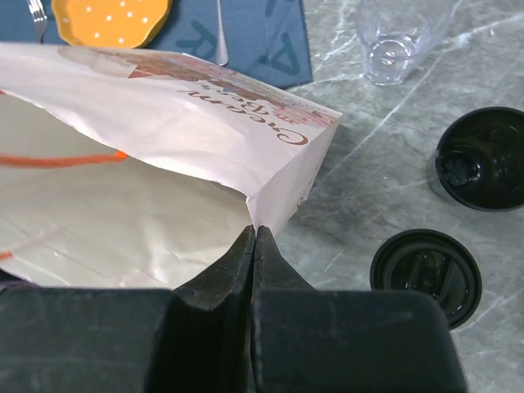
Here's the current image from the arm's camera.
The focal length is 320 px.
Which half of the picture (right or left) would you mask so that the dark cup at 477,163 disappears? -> right
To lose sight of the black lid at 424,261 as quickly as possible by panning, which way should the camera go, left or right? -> left
